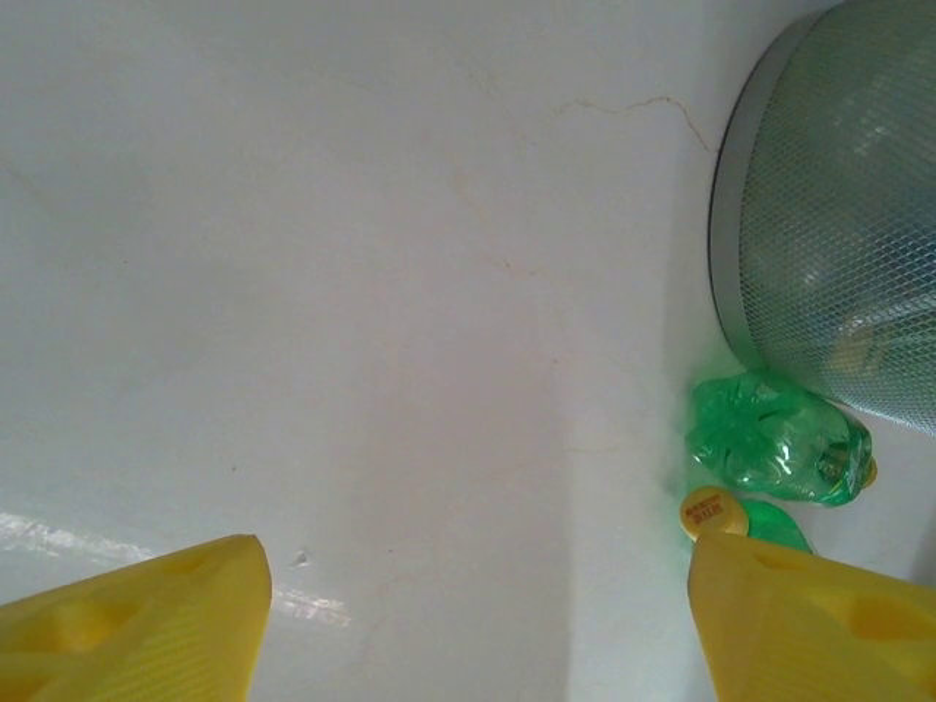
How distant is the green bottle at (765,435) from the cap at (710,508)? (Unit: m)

0.047

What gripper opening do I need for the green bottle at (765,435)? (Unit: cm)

5.7

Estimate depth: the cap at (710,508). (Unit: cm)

29.0

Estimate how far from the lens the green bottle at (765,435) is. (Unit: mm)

275

